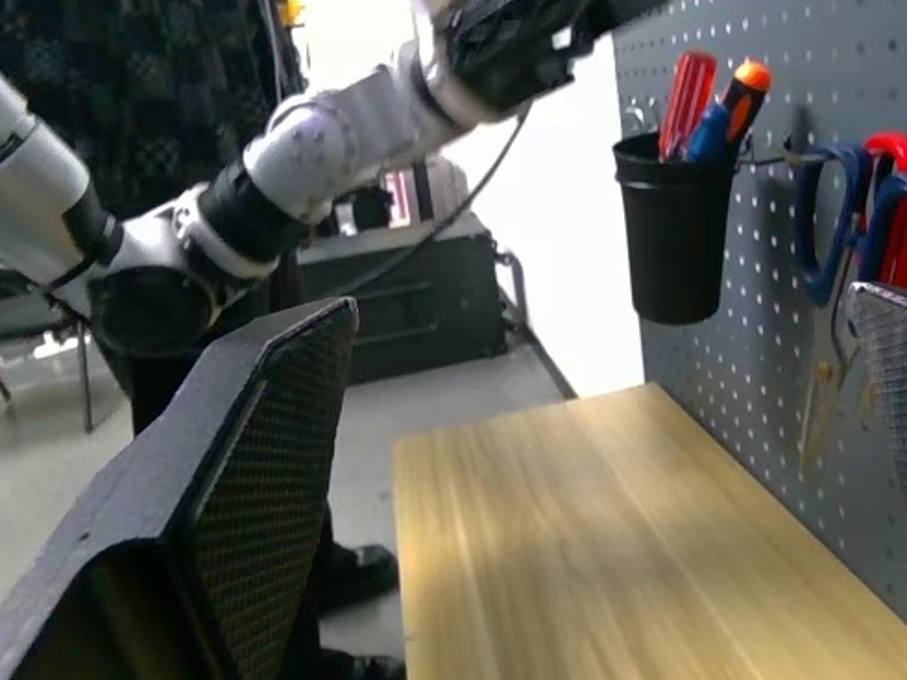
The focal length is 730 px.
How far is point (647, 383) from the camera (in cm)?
79.1
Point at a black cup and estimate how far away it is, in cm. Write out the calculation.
Location: (682, 270)
Opposite edges: (627, 229), (725, 229)
Size in the image = 725 - 627 = 98 px
Real size: about 6.4 cm
Distance = focal length * real size / size in the image = 730 * 6.4 / 98 = 47.7 cm
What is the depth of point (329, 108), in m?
0.40
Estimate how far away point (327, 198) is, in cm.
42.2
